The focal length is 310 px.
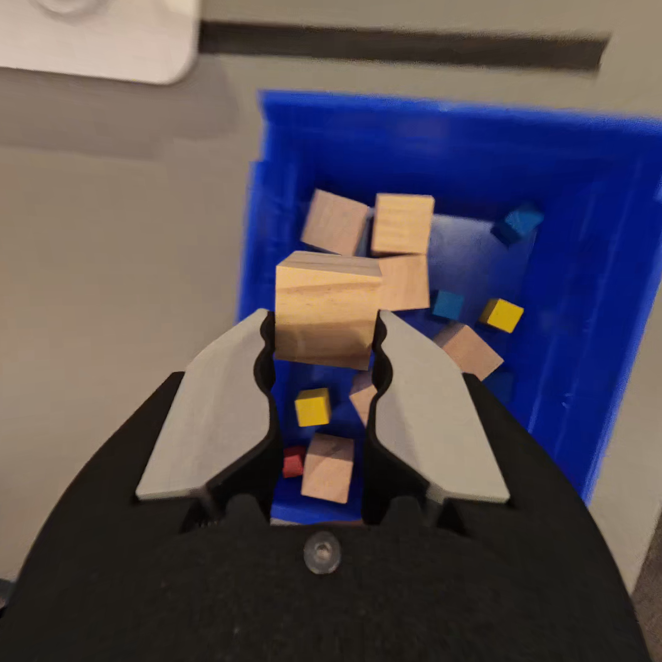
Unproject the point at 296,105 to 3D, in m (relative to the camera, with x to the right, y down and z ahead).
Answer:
(-0.018, -0.118, 0.165)

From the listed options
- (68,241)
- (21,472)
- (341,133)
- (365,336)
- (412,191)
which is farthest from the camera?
(21,472)

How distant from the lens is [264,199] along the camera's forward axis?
18.1cm

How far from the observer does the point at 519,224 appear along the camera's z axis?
9.14 inches

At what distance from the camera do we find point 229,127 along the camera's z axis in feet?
0.876

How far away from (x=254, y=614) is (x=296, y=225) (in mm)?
228

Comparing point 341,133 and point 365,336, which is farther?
point 341,133

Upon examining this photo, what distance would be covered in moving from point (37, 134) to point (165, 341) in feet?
0.722

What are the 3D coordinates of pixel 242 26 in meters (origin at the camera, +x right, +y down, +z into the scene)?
(-0.072, -0.246, 0.256)

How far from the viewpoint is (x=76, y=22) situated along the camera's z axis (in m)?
0.264

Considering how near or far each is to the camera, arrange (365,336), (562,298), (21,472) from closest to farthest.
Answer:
(365,336) → (562,298) → (21,472)

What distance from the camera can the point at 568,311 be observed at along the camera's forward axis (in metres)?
0.203

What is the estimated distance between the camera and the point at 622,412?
262 mm

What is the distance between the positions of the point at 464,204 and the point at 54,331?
403 mm

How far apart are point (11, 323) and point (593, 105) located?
552mm

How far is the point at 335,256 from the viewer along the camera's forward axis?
14.3 centimetres

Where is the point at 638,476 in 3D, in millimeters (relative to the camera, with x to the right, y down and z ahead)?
(263, 125, 267)

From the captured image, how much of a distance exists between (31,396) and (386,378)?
410 mm

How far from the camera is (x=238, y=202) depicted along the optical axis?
0.900ft

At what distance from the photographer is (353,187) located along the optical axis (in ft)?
0.836

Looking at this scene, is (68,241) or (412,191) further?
(68,241)

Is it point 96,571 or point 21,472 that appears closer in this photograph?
point 96,571

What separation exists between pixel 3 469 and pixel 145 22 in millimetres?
471
